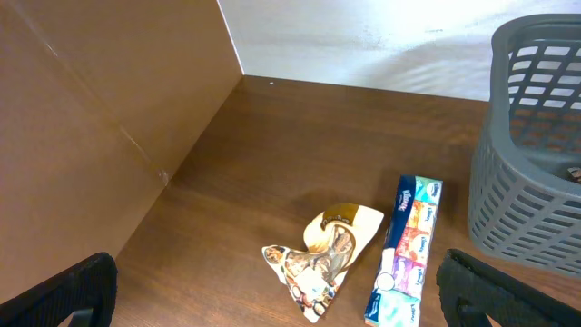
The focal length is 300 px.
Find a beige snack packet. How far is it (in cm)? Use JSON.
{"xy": [339, 232], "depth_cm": 51.8}
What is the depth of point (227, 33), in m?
0.815
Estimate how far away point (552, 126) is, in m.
0.507
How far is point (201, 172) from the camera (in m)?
0.718
